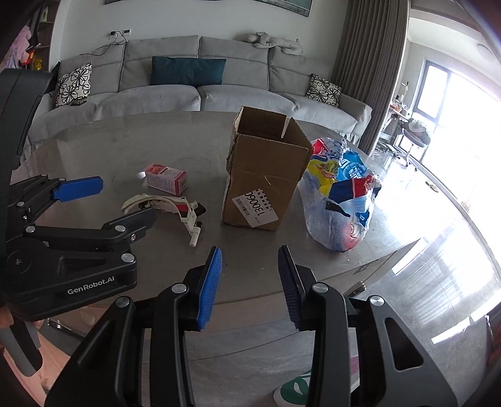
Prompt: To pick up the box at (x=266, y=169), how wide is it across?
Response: 3.1 inches

